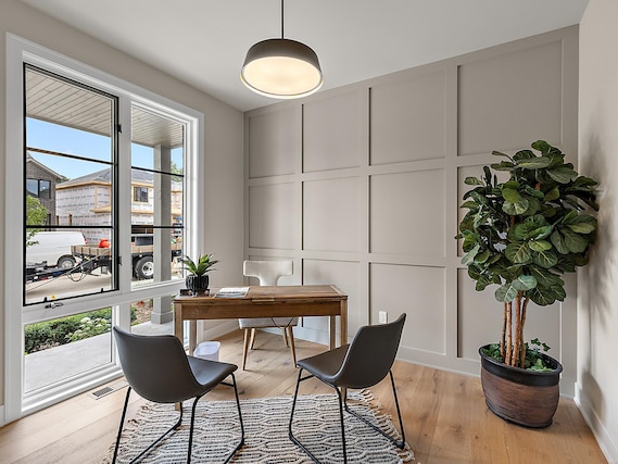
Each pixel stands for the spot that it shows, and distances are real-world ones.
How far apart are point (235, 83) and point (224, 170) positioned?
960 mm

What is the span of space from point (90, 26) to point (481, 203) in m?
3.04

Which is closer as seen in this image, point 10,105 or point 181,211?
point 10,105

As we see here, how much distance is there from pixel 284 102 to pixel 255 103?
1.13ft

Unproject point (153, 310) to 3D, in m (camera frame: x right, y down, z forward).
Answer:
(-1.52, 0.76, 3.08)

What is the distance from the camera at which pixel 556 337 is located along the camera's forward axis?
2.42 meters

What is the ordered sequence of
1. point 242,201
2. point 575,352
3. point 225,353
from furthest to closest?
1. point 242,201
2. point 225,353
3. point 575,352

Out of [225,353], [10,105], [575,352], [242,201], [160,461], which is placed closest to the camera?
[160,461]

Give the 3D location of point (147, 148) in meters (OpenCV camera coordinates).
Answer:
(-1.55, -0.80, 3.01)

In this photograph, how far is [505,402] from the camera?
6.77 ft

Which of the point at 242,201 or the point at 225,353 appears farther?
the point at 242,201

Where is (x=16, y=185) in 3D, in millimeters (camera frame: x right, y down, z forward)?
(-1901, -304, 2031)

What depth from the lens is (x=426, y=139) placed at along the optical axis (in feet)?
9.44

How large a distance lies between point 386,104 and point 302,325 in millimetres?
2463

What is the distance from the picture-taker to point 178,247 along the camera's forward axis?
3.32 meters

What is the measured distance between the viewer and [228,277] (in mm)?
3783

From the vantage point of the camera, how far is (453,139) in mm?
2747

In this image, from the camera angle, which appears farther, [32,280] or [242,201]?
[242,201]

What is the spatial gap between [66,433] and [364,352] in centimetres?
189

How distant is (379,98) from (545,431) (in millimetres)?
2865

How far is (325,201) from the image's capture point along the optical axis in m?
3.43

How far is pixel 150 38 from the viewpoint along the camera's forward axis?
246cm

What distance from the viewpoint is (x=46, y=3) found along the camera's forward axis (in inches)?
81.4
